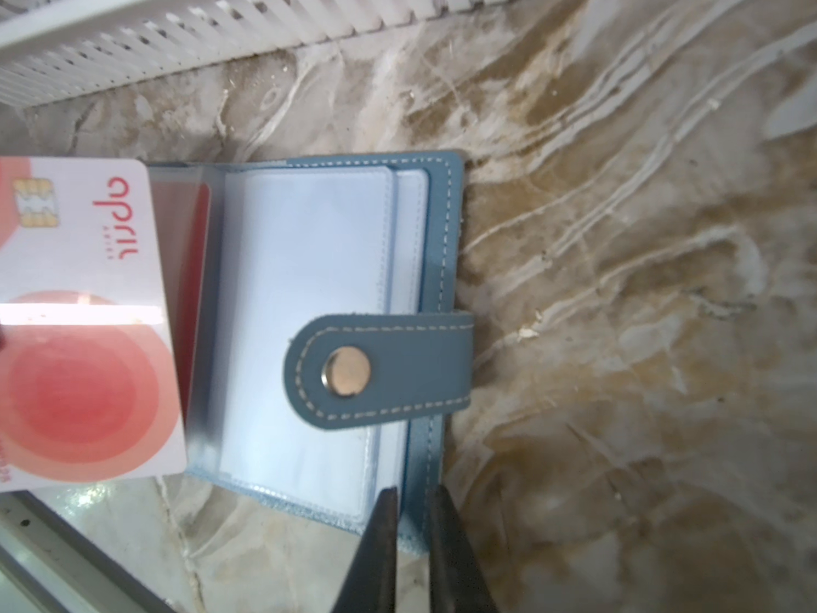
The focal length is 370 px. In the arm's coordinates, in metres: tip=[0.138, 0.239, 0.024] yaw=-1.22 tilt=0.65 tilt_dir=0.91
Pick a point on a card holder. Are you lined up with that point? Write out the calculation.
Card holder: at (331, 250)
Going straight down, the gripper lands at: (416, 499)
Error right in the picture: about -0.024 m
Error up in the picture: about 0.064 m
Picture right, in the arm's axes = (cos(yaw), sin(yaw)) = (cos(-1.22), sin(-1.22)) = (0.344, -0.939)
Picture up, in the arm's axes = (-sin(yaw), cos(yaw)) = (0.939, 0.344)
Move = error right * picture right + error up * picture up = -0.024 * (0.344, -0.939) + 0.064 * (0.939, 0.344) = (0.052, 0.045) m
Goal = tip + move = (0.138, 0.239) + (0.052, 0.045) = (0.190, 0.284) m
Length of the move = sqrt(0.052^2 + 0.045^2) = 0.069 m
Lined up (within 0.02 m)? 0.069 >= 0.02, so no
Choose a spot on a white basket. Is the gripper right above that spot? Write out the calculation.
White basket: at (32, 38)
Going straight down, the gripper lands at: (416, 499)
Error right in the picture: about -0.105 m
Error up in the picture: about 0.123 m
Picture right, in the arm's axes = (cos(yaw), sin(yaw)) = (cos(-1.22), sin(-1.22)) = (0.344, -0.939)
Picture up, in the arm's axes = (-sin(yaw), cos(yaw)) = (0.939, 0.344)
Move = error right * picture right + error up * picture up = -0.105 * (0.344, -0.939) + 0.123 * (0.939, 0.344) = (0.079, 0.141) m
Goal = tip + move = (0.138, 0.239) + (0.079, 0.141) = (0.217, 0.380) m
Length of the move = sqrt(0.079^2 + 0.141^2) = 0.162 m
Lined up (within 0.02 m)? 0.162 >= 0.02, so no
